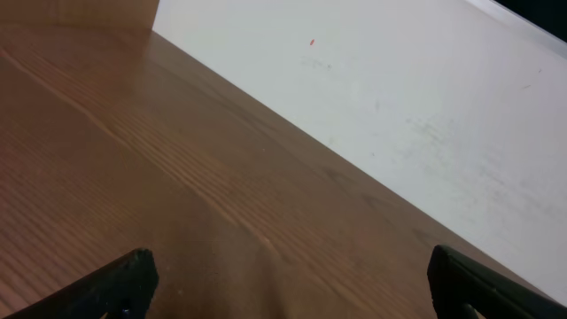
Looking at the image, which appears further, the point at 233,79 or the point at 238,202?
the point at 233,79

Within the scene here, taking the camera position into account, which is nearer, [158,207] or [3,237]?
[3,237]

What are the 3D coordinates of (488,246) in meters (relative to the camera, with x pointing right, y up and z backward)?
(0.424, -0.181, -0.595)

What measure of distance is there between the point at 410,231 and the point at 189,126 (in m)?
0.426

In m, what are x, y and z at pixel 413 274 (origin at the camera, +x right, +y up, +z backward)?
(0.190, -0.170, -0.426)

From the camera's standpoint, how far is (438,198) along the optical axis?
0.598 m

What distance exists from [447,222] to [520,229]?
128mm

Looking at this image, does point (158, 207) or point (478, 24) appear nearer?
point (158, 207)

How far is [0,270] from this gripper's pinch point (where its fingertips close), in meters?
0.230

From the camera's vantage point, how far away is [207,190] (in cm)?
35.9

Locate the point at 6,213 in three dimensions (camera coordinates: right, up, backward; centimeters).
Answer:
(-22.6, -4.3, -23.1)

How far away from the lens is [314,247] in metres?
0.371

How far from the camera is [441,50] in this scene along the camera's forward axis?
0.511 m

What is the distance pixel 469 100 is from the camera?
20.49 inches

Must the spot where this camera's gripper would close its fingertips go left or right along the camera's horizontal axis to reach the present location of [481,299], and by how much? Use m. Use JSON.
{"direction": "right", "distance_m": 0.049}

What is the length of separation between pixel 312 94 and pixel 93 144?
16.61 inches

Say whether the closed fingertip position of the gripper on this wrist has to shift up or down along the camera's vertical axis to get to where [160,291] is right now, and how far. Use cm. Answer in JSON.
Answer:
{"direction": "down", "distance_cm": 7.7}

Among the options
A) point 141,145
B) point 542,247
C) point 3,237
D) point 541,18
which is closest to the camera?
point 3,237

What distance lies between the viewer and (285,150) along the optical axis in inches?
21.25

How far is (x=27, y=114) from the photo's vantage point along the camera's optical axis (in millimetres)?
318

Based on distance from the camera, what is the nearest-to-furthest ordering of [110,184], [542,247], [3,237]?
[3,237] → [110,184] → [542,247]

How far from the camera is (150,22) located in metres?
0.687

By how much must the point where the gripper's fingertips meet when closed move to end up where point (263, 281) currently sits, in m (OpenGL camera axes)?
(-0.022, -0.091, -0.200)

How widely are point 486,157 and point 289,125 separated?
1.288ft

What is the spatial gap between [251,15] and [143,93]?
0.294 m

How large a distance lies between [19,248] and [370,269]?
1.213 feet

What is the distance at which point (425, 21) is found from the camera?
50.6 centimetres
